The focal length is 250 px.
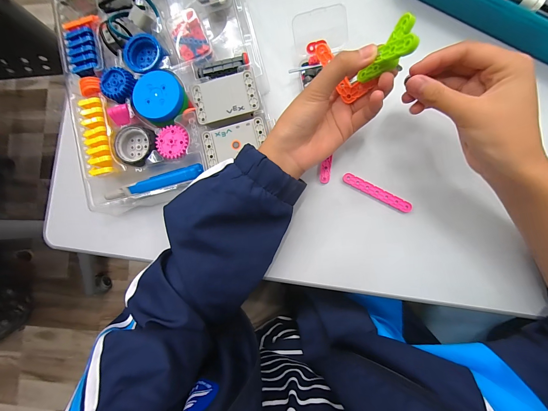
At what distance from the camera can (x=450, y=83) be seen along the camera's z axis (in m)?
0.248

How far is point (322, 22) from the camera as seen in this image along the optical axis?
0.978ft

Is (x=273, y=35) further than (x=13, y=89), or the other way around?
(x=13, y=89)

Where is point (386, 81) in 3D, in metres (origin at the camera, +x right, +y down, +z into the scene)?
(0.094, -0.103, 0.208)

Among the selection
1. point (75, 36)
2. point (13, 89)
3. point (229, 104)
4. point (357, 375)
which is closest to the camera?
point (357, 375)

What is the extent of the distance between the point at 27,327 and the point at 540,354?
1.478m

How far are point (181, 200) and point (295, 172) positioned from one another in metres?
0.126

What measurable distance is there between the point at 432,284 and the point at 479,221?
9.1cm

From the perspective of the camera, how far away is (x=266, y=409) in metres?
0.205

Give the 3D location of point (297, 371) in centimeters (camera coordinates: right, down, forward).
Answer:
(2.3, 16.7, 25.2)

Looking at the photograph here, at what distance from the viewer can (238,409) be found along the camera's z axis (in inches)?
6.08

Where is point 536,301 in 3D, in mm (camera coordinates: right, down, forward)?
(295, 108, 282)

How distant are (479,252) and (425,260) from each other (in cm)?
6.0

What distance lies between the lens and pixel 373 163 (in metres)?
0.310

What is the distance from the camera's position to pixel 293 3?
1.114ft

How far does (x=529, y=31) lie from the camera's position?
27.6 centimetres

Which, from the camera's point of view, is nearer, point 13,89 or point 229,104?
point 229,104

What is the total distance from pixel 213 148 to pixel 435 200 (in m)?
0.271

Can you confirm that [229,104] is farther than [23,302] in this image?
No

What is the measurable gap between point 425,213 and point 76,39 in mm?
494

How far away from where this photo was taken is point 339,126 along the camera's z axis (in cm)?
25.9

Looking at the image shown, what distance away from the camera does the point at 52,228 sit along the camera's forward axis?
347 mm

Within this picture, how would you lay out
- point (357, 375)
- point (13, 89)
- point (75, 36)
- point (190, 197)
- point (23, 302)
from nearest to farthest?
point (357, 375) → point (190, 197) → point (75, 36) → point (23, 302) → point (13, 89)
